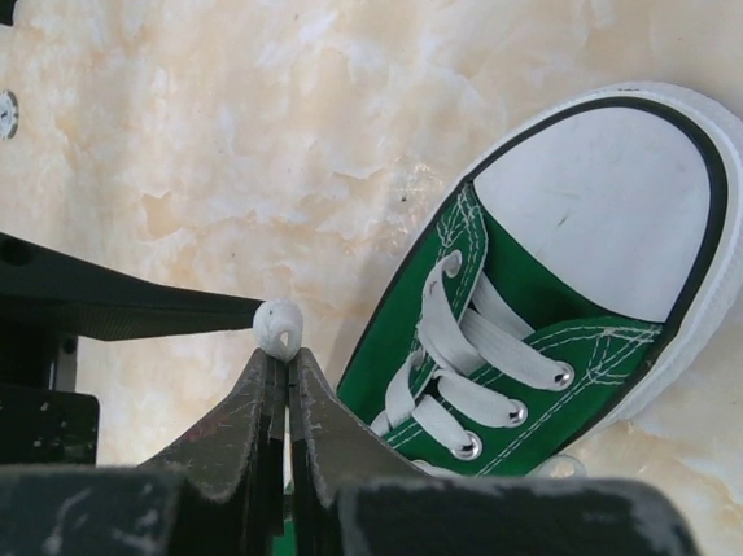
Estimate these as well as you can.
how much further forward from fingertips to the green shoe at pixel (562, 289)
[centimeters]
2.1 centimeters.

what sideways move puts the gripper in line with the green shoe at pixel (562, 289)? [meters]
Right: 0.079 meters.

